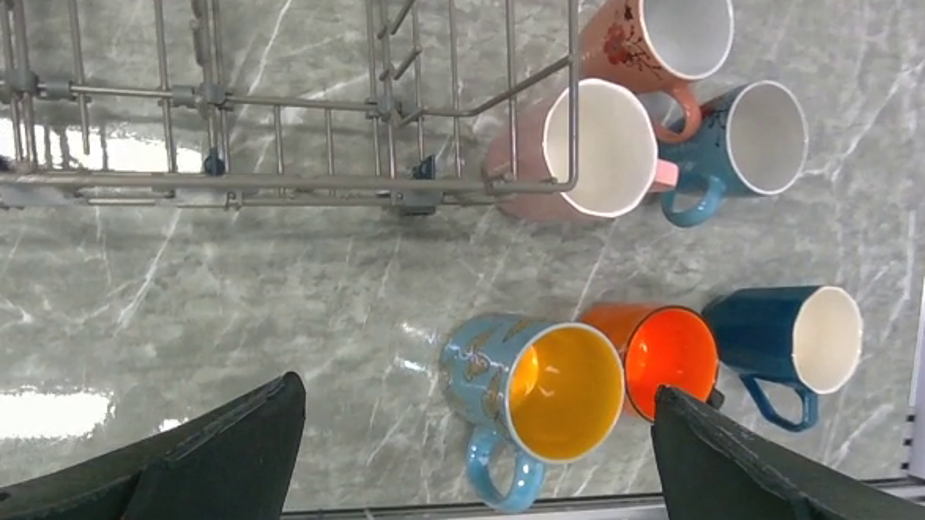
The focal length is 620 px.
- estimated depth of the blue cup @ <793, 338>: 457 mm.
- fingertip proximity the orange mug @ <642, 46> or the pale pink mug @ <621, 167>: The pale pink mug.
- forward fingertip travel left to the light blue mug @ <538, 382>: 166 mm.
- the light blue mug @ <538, 382> lateral side vs the fingertips: Right.
- the blue cup @ <793, 338> L/R of the jaws: Right.
